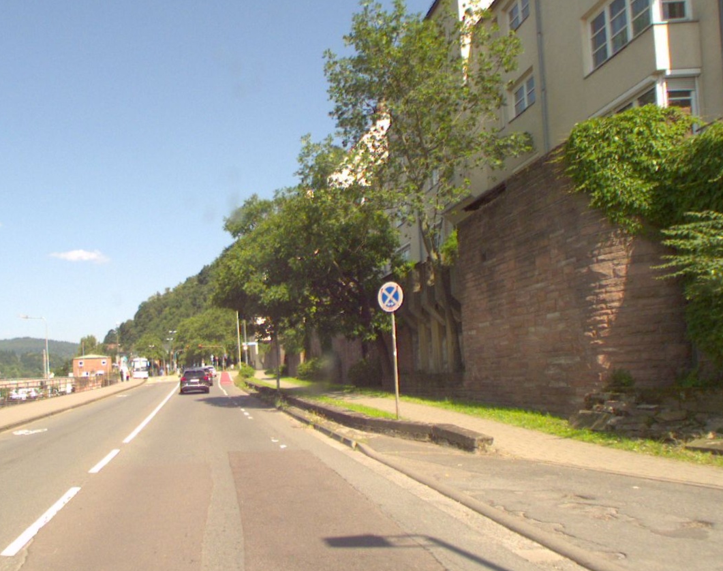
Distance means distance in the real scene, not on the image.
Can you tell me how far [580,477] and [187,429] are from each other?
10480 mm

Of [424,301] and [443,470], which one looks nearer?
[443,470]

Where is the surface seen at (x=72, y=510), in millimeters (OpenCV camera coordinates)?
(-3077, 2372, 6420)

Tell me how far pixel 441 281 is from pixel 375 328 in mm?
6989

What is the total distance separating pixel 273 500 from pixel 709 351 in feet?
23.1

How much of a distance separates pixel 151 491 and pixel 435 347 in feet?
59.0

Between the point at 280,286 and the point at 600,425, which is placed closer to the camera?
the point at 600,425

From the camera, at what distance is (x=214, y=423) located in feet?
58.7

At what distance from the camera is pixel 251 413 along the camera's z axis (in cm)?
2201

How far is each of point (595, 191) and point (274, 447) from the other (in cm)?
764

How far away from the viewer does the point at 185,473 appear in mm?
9051

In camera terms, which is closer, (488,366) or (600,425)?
(600,425)

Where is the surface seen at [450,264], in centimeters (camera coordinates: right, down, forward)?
(250, -59, 2221)

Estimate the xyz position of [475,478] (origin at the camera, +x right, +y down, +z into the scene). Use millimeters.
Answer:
(1358, 2421, 8777)

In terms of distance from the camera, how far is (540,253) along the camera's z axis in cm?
1604

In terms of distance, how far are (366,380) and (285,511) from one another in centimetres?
2328

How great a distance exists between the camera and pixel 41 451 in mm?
12001

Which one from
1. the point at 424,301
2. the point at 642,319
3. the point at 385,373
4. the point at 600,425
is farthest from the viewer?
the point at 385,373

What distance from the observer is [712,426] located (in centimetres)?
1082

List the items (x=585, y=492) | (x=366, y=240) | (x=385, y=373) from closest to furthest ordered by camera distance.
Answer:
(x=585, y=492) < (x=366, y=240) < (x=385, y=373)

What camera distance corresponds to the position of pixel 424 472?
9.31 metres

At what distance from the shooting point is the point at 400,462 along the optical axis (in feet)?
33.3

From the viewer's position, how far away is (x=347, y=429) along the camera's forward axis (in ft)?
48.1
